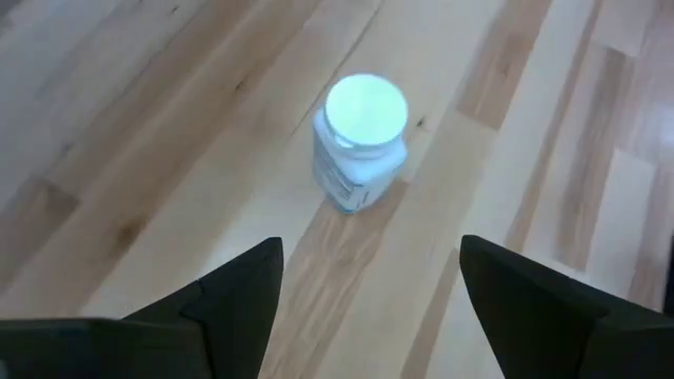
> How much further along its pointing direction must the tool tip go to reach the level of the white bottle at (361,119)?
6.8 centimeters.
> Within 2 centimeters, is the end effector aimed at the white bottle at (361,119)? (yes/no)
No.
